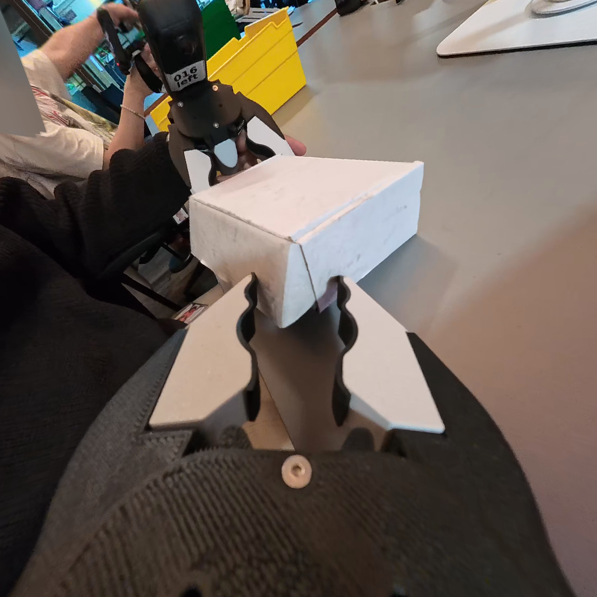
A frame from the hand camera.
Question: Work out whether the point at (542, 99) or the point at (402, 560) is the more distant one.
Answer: the point at (542, 99)

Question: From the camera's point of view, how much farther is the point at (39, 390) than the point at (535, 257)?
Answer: 2.2 inches

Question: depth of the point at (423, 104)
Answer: 10.8 inches

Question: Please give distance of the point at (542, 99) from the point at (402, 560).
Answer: 12.4 inches

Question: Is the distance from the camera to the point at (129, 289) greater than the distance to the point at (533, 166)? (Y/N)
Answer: Y

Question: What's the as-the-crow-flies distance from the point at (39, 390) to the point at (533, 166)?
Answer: 16.2 inches

